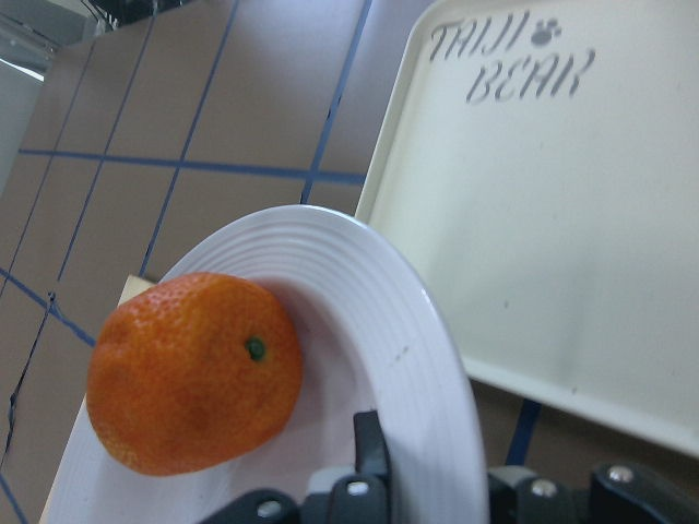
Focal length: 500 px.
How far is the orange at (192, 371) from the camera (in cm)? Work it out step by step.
True size: about 7.5 cm
Edge pixels: (87, 409), (296, 335)
Apparent size = sqrt((296 - 87)^2 + (409 - 335)^2) = 222 px
Distance = focal length * true size / apparent size = 500 * 7.5 / 222 = 16.9 cm
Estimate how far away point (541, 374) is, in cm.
28.2
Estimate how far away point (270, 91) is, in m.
0.535
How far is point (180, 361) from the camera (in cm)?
16.0
